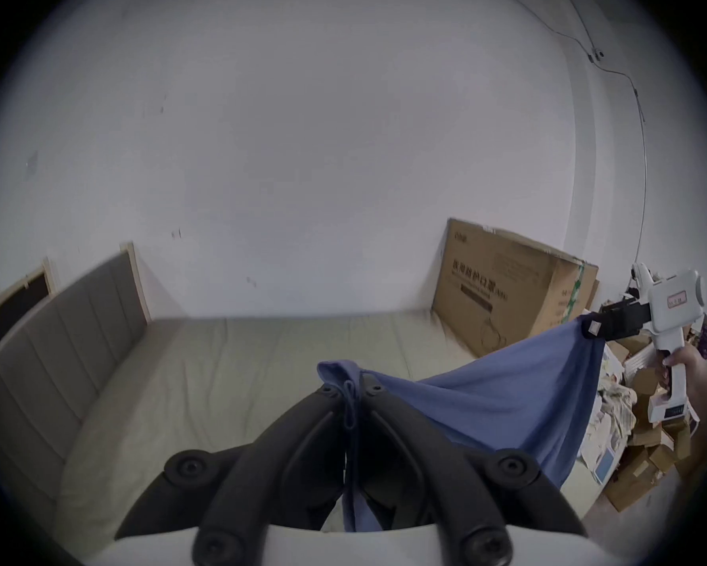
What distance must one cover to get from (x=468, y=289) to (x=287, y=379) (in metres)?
0.828

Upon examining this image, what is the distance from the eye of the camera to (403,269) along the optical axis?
1.088 metres

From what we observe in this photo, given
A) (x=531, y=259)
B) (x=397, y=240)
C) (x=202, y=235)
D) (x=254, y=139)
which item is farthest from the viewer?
(x=397, y=240)

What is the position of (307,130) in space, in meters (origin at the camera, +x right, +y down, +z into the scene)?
(-0.176, -0.593, 0.735)

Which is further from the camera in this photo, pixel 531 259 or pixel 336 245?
pixel 336 245

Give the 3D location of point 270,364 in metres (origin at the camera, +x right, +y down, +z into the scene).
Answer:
(-0.285, 0.280, 0.712)

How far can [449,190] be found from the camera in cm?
97.8

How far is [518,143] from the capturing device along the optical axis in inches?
36.99

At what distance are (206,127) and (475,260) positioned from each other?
1.247 m

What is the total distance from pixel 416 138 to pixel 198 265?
1105mm

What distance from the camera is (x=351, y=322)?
1.015 m

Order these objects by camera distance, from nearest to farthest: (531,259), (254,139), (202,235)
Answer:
(531,259) → (254,139) → (202,235)

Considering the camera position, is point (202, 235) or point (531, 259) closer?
point (531, 259)

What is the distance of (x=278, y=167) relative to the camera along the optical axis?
0.770 m

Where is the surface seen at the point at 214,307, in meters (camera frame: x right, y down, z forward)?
(-0.644, 0.116, 0.917)

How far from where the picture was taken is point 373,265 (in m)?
1.038

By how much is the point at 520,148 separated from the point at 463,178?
0.537 m

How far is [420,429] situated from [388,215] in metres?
0.970

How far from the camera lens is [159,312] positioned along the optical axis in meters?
0.839

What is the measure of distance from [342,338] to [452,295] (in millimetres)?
578

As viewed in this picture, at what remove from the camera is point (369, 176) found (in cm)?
87.0

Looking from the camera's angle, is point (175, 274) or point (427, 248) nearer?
point (175, 274)

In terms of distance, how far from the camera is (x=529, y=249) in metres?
0.614
